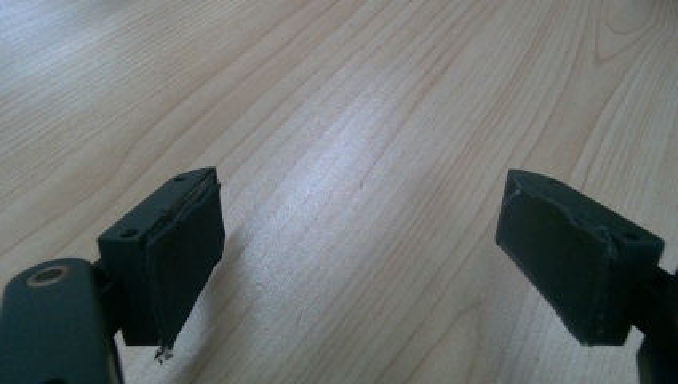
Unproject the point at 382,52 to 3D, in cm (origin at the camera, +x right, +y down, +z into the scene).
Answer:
(2.0, -6.4, 15.9)

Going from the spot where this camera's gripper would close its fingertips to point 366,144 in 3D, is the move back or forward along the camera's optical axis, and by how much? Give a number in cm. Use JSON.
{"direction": "forward", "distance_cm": 2.4}

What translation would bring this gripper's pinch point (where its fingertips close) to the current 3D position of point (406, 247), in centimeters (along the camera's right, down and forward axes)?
(1.3, 1.7, 0.8)

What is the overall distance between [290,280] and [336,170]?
4.3 centimetres

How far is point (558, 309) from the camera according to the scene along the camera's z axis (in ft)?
0.256

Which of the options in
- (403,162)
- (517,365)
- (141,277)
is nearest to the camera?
(141,277)

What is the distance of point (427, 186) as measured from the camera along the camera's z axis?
13.0 cm

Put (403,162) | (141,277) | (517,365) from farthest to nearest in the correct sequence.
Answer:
(403,162), (517,365), (141,277)

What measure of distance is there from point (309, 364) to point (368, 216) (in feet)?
0.166

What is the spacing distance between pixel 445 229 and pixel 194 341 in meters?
0.089

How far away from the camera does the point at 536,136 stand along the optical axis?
14.5cm

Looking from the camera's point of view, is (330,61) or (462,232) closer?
(462,232)

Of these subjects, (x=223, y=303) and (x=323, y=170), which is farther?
(x=323, y=170)

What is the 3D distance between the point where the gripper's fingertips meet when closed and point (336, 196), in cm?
1.7

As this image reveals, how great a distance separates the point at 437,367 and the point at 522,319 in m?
0.033

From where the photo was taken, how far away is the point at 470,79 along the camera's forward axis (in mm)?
156

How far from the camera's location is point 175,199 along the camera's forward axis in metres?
0.077

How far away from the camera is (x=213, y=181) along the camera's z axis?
91mm

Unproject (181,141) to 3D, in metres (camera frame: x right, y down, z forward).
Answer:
(-0.059, -0.019, 0.129)

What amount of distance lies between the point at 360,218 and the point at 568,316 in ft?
0.216

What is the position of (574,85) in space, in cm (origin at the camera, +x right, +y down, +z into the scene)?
(11.0, -5.0, 16.1)

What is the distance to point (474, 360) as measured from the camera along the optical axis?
0.105m

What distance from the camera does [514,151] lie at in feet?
0.462

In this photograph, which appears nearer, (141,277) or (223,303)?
(141,277)

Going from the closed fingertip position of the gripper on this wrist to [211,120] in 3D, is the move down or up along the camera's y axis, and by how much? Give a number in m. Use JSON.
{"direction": "up", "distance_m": 0.030}

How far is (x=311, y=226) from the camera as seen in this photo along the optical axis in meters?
0.119
